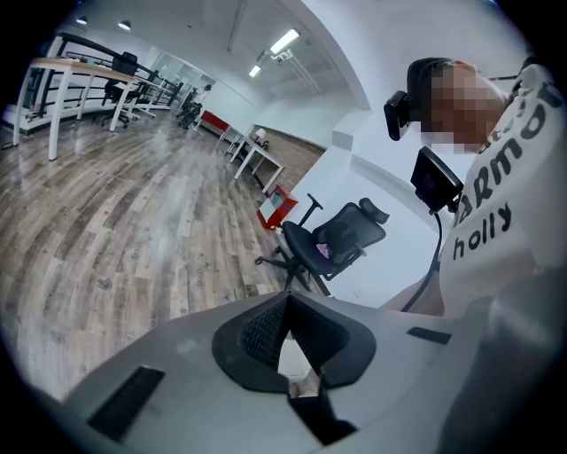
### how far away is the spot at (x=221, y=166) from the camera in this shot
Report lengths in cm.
Roughly 243 centimetres from the viewpoint.

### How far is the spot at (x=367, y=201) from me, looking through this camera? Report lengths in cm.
I'd estimate 128 centimetres.

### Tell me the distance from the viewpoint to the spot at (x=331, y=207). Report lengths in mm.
About 1734 millimetres from the camera.

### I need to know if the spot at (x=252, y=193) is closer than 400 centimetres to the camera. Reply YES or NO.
YES.

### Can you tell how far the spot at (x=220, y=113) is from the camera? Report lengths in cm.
Roughly 396 centimetres.

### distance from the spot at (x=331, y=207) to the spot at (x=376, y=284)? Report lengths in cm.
Somewhere around 108 centimetres.

